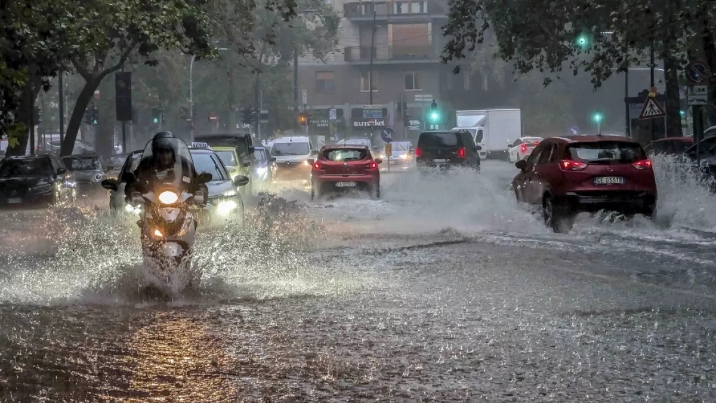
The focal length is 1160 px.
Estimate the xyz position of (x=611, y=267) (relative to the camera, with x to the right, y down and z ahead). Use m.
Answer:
(2.97, 0.78, 13.54)

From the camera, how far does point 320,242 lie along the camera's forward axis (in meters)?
17.5

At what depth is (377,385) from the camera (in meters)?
6.95

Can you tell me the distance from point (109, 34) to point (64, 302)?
2523 centimetres

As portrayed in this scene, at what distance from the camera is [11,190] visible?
30.9m

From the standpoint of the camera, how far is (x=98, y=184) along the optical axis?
3594 cm

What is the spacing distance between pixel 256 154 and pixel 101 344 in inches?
1152

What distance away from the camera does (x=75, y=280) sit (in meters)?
12.4

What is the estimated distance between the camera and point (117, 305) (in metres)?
10.4

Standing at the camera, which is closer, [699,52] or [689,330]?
[689,330]

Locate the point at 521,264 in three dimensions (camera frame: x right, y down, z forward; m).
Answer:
(1.98, 0.76, 14.02)

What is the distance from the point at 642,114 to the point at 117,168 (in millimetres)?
23130

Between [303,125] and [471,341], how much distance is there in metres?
63.5

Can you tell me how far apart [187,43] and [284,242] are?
44.9 feet

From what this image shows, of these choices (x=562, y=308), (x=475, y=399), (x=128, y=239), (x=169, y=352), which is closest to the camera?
(x=475, y=399)

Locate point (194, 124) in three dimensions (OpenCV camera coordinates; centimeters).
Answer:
(-1106, -522, 7831)

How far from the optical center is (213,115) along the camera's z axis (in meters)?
69.9

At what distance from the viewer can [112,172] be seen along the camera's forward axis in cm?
4012

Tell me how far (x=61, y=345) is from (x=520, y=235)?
35.3 ft

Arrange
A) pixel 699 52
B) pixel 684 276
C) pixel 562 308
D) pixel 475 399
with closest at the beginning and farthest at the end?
pixel 475 399
pixel 562 308
pixel 684 276
pixel 699 52

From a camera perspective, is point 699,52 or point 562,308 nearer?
point 562,308

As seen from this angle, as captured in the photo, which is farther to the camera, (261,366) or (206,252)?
(206,252)

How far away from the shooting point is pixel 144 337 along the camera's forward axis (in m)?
8.65
